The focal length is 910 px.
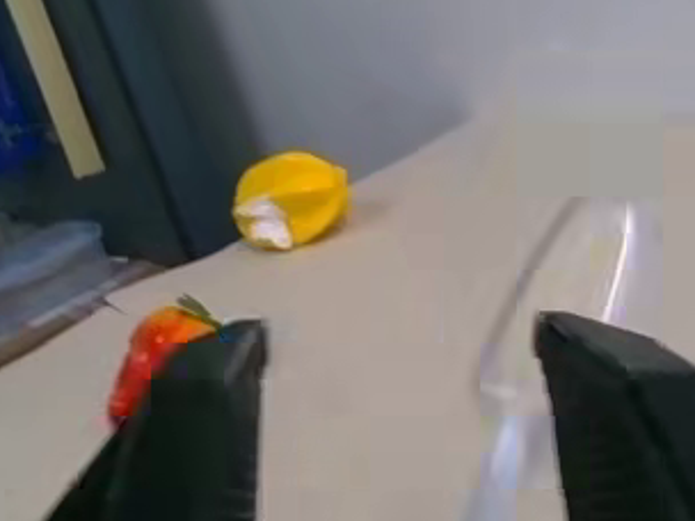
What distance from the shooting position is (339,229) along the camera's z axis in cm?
76.2

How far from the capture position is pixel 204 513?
64 millimetres

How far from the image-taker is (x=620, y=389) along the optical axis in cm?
7.4

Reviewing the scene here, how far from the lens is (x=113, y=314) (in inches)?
26.58

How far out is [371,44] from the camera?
3.031 feet

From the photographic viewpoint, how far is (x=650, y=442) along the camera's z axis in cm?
6.8

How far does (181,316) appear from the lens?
450 millimetres

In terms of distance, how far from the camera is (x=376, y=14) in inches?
35.46
